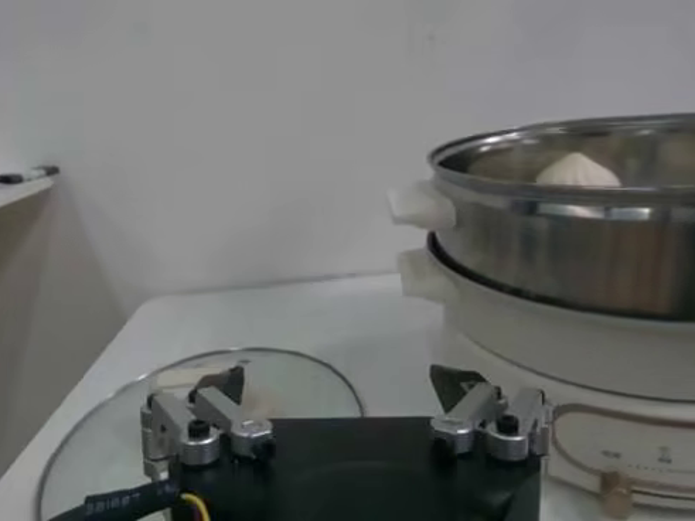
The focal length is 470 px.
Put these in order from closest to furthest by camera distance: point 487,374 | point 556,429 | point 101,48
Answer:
point 556,429 → point 487,374 → point 101,48

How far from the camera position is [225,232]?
68.0 cm

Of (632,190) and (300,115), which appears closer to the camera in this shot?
(632,190)

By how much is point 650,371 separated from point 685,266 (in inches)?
2.67

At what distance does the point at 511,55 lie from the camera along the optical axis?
60.6 cm

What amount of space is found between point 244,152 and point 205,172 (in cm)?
6.2

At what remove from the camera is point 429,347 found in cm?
51.7

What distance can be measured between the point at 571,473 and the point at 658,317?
5.10 inches

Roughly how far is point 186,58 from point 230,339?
36.7 centimetres

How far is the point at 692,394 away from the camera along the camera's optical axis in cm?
28.0

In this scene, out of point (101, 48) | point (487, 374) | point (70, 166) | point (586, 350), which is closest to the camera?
point (586, 350)

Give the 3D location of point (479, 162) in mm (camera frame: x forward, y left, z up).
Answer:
(459, -126, 95)

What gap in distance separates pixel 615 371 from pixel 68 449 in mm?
445

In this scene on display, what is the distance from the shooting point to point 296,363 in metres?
0.502

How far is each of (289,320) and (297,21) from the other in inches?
14.90

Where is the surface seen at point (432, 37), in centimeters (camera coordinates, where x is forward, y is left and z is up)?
(59.4, -10.6, 28.0)

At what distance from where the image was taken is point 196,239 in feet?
2.236

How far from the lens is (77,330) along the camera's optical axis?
72.5cm

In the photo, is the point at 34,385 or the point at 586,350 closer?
the point at 586,350

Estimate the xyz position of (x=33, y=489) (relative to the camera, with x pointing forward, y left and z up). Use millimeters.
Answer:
(366, 263, -191)

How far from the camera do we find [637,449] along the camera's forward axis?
11.66 inches

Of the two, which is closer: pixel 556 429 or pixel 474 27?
pixel 556 429

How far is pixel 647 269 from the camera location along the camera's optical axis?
25.6 centimetres
